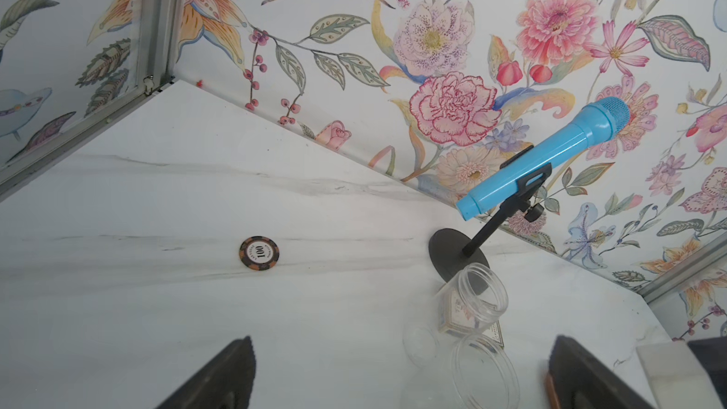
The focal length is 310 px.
With respect to the gripper tips, the lateral displacement of the poker chip seen at (258, 250) is 16 cm left.
Compared with the jaws, the blue toy microphone seen at (511, 186) is off to the right.
Measured from the camera, the blue toy microphone seen at (511, 186) is 37 cm away.
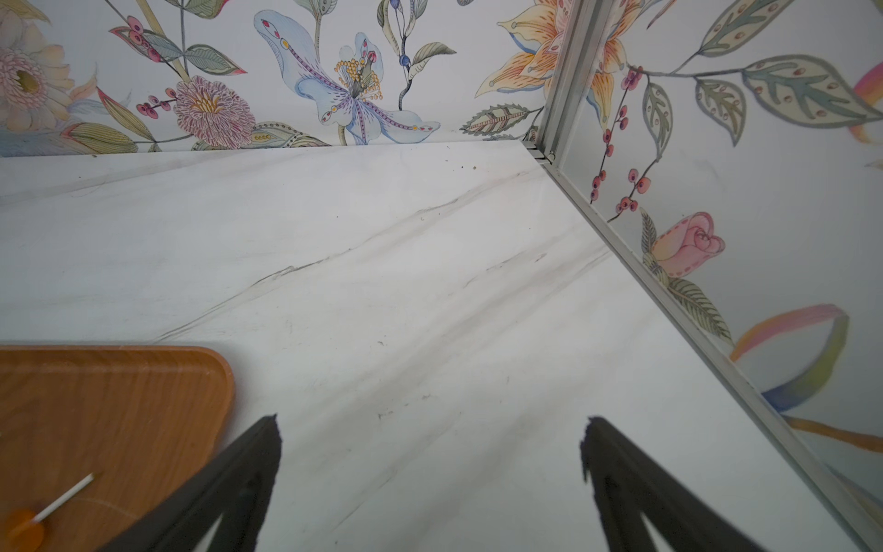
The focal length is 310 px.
With respect to the gripper tips, the lateral displacement of the tray seen at (115, 412) is 17 cm left.
Measured from the camera, the tray seen at (115, 412) is 17 cm away.
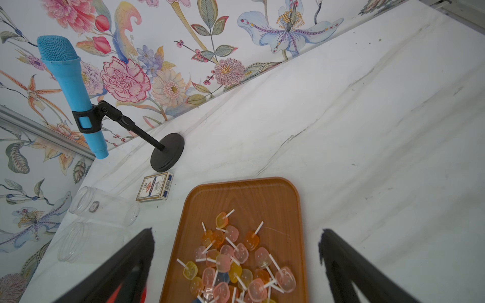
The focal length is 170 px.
With respect to the gripper tips, the lateral displacement of the tray seen at (265, 199) is 4 cm right.
Measured from the camera, the tray seen at (265, 199) is 28 cm away.
